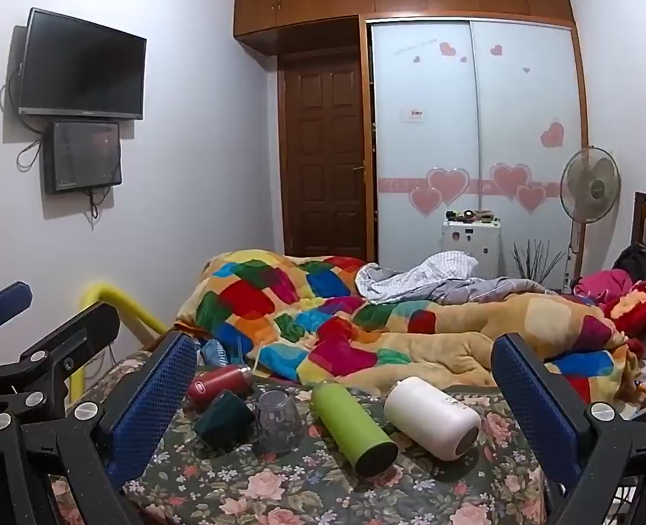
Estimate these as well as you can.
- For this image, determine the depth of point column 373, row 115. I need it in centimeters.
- 220.2 centimeters.
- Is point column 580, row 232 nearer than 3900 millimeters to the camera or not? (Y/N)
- Y.
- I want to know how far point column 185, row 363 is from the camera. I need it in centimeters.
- 10.7 centimeters.
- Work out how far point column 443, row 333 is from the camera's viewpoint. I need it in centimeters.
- 87.3 centimeters.
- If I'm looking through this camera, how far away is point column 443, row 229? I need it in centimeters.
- 197.4 centimeters.
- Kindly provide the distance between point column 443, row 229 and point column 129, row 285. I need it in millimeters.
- 1754 millimeters.
